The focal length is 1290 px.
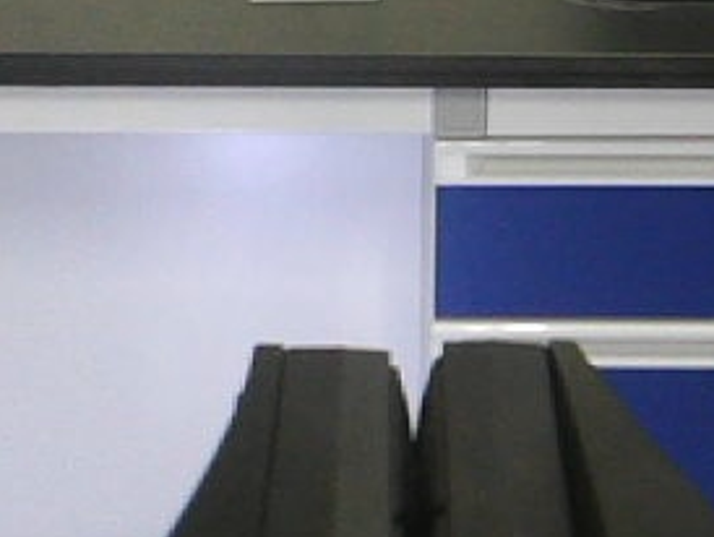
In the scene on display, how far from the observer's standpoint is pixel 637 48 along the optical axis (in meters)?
0.875

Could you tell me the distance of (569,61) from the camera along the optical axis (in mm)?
862

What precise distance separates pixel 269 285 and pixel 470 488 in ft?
4.193

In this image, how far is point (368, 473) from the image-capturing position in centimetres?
9.7

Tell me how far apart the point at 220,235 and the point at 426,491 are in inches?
49.67

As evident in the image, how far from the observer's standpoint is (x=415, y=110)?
89.8 cm

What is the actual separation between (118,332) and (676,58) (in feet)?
2.454

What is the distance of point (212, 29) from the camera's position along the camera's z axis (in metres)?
0.923

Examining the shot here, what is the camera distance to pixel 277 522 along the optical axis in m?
0.093

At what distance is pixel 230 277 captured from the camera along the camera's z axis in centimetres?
137.0

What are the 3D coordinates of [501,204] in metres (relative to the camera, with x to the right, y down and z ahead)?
(0.104, -0.046, 0.930)

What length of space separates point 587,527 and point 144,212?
1.273 meters

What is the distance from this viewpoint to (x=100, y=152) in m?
1.315

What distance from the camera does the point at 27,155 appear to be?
4.329ft

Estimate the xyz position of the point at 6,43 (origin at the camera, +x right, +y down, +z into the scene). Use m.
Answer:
(-0.244, -0.157, 0.902)

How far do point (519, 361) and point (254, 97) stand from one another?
0.794 meters

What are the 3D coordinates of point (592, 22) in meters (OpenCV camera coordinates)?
(0.174, -0.181, 0.934)
